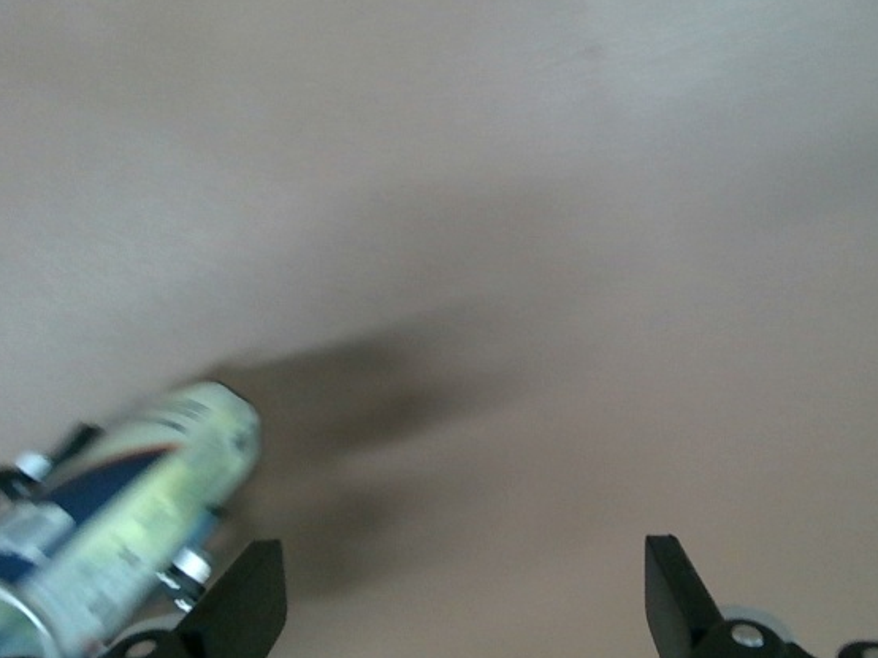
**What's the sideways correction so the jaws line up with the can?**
180 millimetres left

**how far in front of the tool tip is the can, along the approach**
110 millimetres

